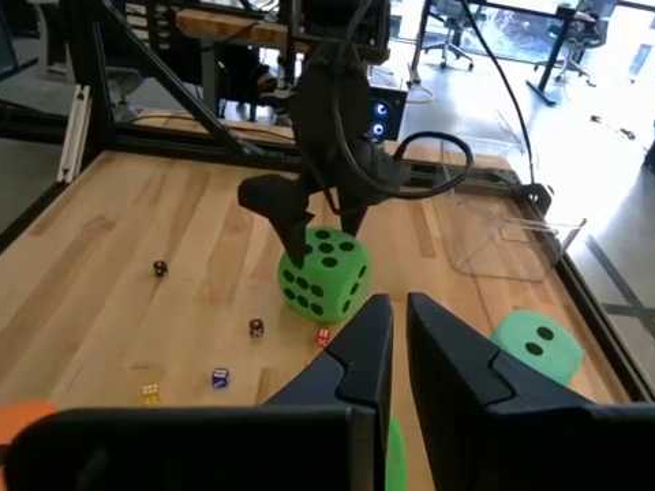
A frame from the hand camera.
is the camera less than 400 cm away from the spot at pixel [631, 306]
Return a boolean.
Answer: True
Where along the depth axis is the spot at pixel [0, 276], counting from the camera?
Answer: 51.5 cm
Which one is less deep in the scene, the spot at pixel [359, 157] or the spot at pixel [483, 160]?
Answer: The spot at pixel [359, 157]
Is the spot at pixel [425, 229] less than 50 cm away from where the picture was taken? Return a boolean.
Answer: False
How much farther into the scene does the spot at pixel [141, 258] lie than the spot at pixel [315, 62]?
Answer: 23.8 cm
